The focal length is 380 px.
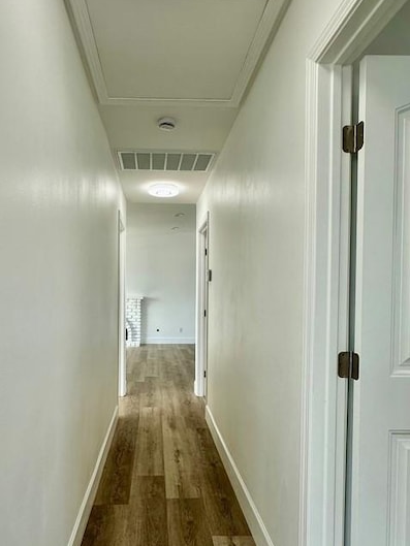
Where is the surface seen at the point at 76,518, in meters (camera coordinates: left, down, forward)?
(0.60, 1.16, 1.64)

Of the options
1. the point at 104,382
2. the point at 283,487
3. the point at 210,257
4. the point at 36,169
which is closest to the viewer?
the point at 36,169

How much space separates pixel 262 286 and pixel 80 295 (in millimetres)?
919

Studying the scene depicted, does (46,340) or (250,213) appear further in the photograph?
(250,213)

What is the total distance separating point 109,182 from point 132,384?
3.00m

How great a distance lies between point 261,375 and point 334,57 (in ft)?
4.44

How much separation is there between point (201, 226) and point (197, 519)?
3.21m

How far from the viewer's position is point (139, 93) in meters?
2.27

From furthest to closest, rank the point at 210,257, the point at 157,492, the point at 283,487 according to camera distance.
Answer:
the point at 210,257 > the point at 157,492 > the point at 283,487

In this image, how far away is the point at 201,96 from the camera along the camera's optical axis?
234 centimetres

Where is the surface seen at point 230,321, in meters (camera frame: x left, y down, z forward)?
(-0.17, 0.36, 2.75)

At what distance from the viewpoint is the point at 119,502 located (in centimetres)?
213

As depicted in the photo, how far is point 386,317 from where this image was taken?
132 centimetres

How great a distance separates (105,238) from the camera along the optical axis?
2847 mm

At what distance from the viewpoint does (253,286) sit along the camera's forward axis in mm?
2152

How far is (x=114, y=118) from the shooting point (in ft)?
8.62

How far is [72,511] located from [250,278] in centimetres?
149

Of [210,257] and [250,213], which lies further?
[210,257]

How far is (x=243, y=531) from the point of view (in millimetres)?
1969

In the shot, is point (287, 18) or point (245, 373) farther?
point (245, 373)

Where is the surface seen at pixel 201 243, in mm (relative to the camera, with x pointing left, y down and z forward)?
(62, -348, 4745)

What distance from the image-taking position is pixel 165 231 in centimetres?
858

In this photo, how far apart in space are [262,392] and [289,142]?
3.79ft
